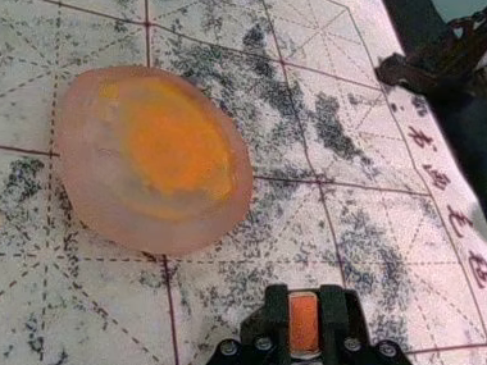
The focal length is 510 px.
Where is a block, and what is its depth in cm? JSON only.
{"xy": [305, 318], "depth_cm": 15.8}
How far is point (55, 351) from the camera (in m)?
0.180
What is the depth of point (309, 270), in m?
0.261
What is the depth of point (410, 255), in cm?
31.0
